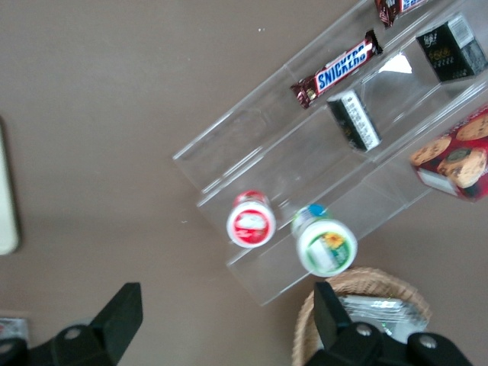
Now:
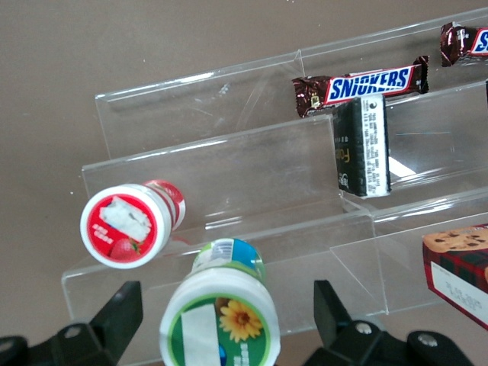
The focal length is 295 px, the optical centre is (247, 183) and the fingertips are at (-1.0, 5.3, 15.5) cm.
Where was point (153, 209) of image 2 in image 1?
[262, 210]
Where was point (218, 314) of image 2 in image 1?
[322, 242]
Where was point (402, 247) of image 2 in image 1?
[399, 168]
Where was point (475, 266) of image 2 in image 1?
[434, 167]
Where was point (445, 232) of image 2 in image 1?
[419, 151]
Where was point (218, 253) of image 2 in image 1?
[305, 217]
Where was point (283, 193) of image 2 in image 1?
[318, 165]
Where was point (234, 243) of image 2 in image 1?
[309, 208]
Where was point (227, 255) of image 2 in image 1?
[310, 216]
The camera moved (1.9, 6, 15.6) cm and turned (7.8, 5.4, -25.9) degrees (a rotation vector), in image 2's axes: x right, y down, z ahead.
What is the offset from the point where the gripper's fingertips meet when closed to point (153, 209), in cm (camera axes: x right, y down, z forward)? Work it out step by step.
Match in image 1: (262, 210)
Lens distortion: small
Without the rotation = (262, 210) rotated by (-7.8, -5.4, 25.9) degrees = (212, 248)
Shift in x = 212 - 153 = 59 px
Pixels from centre = 212 - 247 = -35 px
Depth = (focal length * move right - pixels from centre * move ahead) / shift = (295 * 1.9 - (-35) * 15.6) / 59 = (560.5 - (-546)) / 59 = 1106.5 / 59 = 18.8 cm
Right of the camera = (x - centre x) * depth / focal length = (153 - 247) * 18.8 / 295 = -6.0 cm
Down from the camera = (y - centre y) * depth / focal length = (209 - 183) * 18.8 / 295 = 1.7 cm
Offset = (right, down, depth) - fingertips = (-6.0, 1.7, 18.8) - (-1.0, 5.3, 15.5) = (-5.0, -3.6, 3.3) cm
Would closing now pinch that exact spot? no
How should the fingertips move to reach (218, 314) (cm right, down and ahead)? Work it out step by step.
Match in image 1: (322, 242)
Lens distortion: small
Without the rotation = (322, 242) rotated by (-7.8, -5.4, 25.9) degrees = (253, 305)
Shift in x = 253 - 218 = 35 px
Pixels from centre = 253 - 247 = 6 px
Depth = (focal length * move right - pixels from centre * move ahead) / shift = (295 * 1.9 - 6 * 15.6) / 35 = (560.5 - 93.6) / 35 = 466.9 / 35 = 13.3 cm
Right of the camera = (x - centre x) * depth / focal length = (218 - 247) * 13.3 / 295 = -1.3 cm
Down from the camera = (y - centre y) * depth / focal length = (314 - 183) * 13.3 / 295 = 5.9 cm
Offset = (right, down, depth) - fingertips = (-1.3, 5.9, 13.3) - (-1.0, 5.3, 15.5) = (-0.3, 0.6, -2.2) cm
Would closing now pinch that exact spot? yes
